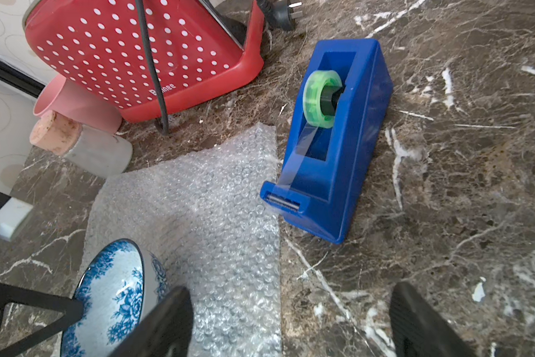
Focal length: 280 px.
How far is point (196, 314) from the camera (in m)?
0.271
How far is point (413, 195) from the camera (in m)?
0.225
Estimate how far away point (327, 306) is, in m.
0.220
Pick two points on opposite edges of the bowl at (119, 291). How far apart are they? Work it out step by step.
True size: about 11.7 cm
Edges: (60, 351), (151, 253)
Apparent size = sqrt((151 - 60)^2 + (351 - 253)^2) = 134 px
